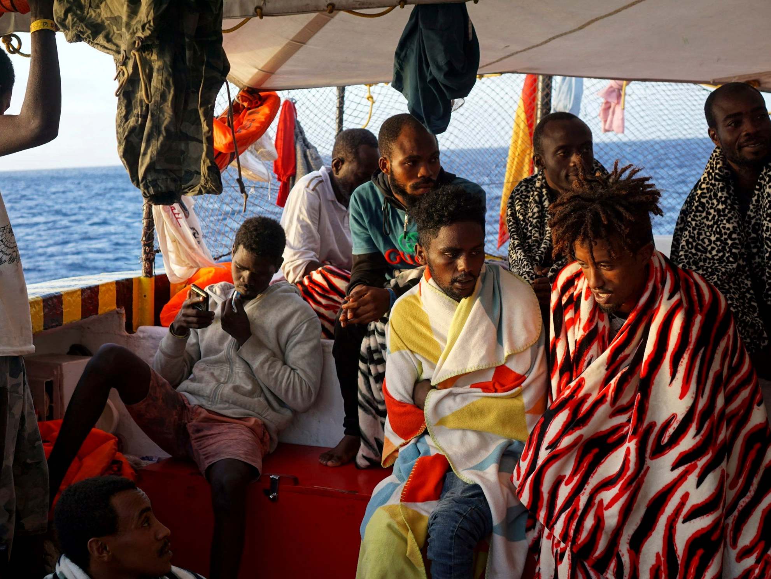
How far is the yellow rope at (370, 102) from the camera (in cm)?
582.8
